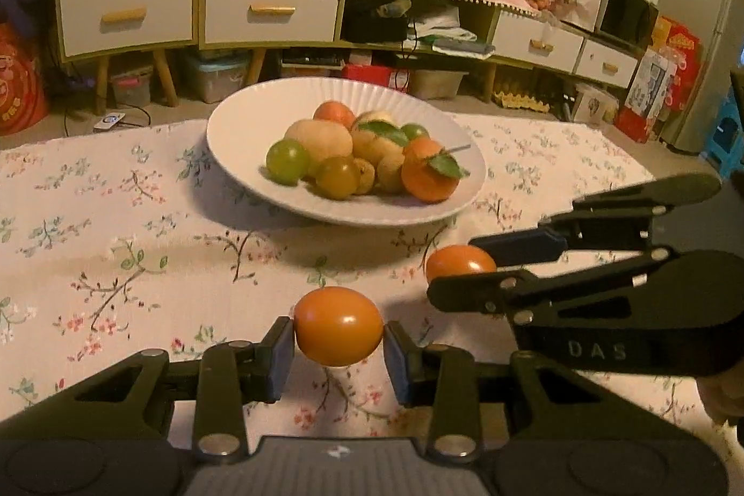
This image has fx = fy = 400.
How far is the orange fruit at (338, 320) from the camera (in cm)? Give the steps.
True span ≈ 3.1 cm
Endpoints: (338, 286), (338, 367)
Span in pixels = 367 − 286 = 81 px
Depth = focal length × true span ÷ span in pixels = 400 × 3.1 ÷ 81 = 15.3 cm
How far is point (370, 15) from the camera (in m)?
1.011
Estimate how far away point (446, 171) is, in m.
0.239
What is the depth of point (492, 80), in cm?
133.7
